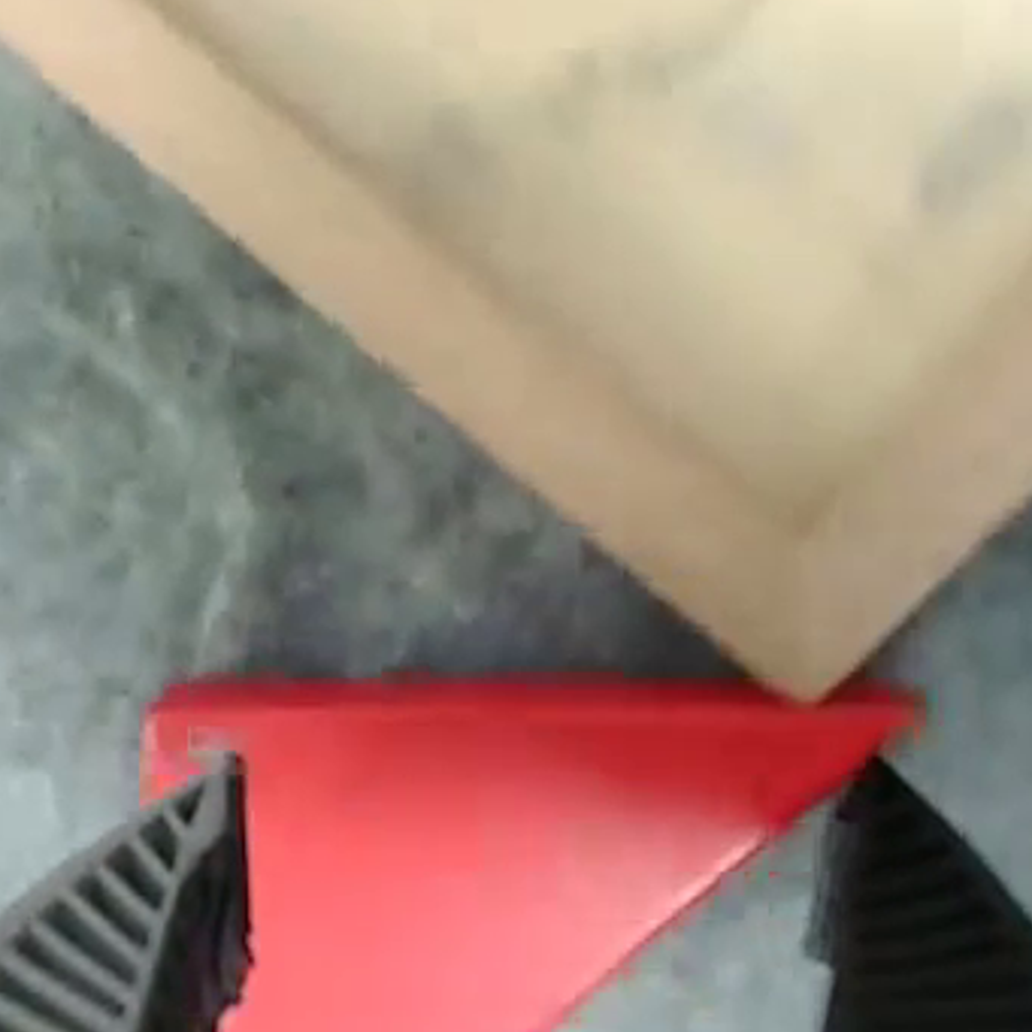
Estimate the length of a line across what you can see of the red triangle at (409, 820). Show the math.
Real size ≈ 3.9 cm
Opposite edges: (294, 685), (570, 1007)
Apparent size = √((570 − 294)² + (1007 − 685)²) = 424 px
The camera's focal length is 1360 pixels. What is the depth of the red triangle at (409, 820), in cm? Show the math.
Depth = focal length × real size / apparent size = 1360 × 3.9 / 424 = 12.5 cm
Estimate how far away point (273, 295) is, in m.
0.122
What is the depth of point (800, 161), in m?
0.109
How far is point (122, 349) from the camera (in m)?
0.126
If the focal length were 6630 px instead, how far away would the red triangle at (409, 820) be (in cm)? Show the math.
Depth = focal length × real size / apparent size = 6630 × 3.9 / 424 = 61.0 cm
